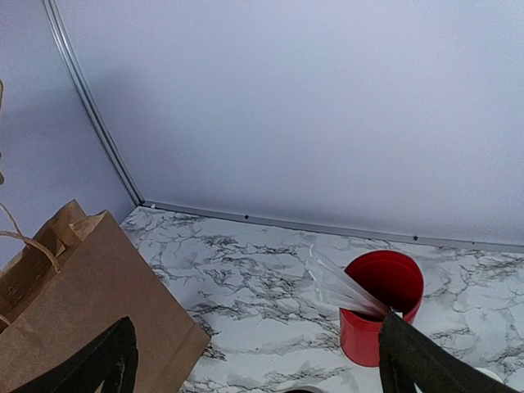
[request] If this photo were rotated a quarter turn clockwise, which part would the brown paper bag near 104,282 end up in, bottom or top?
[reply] Top
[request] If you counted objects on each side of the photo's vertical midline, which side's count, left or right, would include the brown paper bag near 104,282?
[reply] Left
